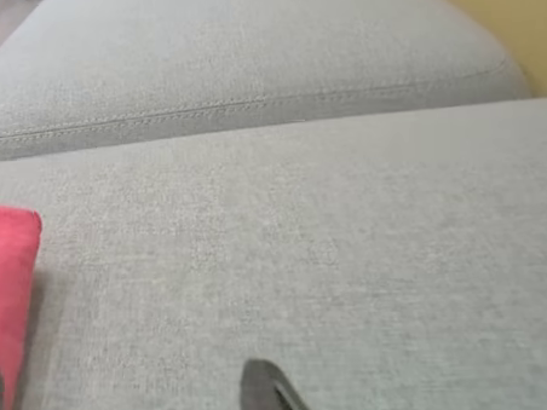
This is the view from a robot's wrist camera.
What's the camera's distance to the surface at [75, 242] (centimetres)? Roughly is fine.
Its depth is about 24 cm.
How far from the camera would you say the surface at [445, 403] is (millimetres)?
Around 172 mm.
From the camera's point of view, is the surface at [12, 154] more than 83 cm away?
no
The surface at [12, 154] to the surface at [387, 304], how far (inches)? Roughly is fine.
Around 17 in, point to point.
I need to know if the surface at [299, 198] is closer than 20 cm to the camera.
no
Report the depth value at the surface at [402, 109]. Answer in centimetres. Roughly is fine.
The surface at [402, 109] sits about 56 cm away.
